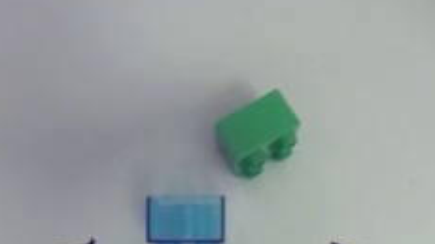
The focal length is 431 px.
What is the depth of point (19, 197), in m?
0.206
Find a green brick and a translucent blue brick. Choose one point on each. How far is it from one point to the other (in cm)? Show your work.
Green brick: pixel (260, 135), depth ≈ 17.8 cm
Translucent blue brick: pixel (189, 220), depth ≈ 17.0 cm
Difference in the image plane ≈ 4.4 cm
Depth difference = 17.8 - 17.0 = 0.8 cm
Straight-line distance = sqrt(difference in the image plane^2 + depth difference^2) = sqrt(4.4^2 + 0.8^2) = 4.5 cm
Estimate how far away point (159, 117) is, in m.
0.216
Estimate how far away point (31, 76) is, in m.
0.226
